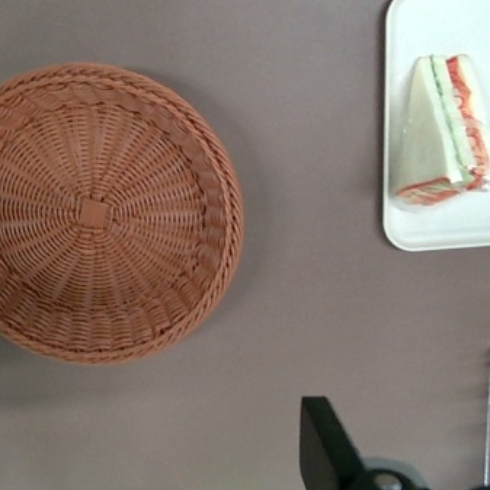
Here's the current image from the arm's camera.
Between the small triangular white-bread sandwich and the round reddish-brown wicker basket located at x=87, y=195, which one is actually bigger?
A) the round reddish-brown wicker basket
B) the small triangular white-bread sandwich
A)
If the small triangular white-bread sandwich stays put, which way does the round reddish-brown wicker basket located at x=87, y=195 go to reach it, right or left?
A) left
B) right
B)
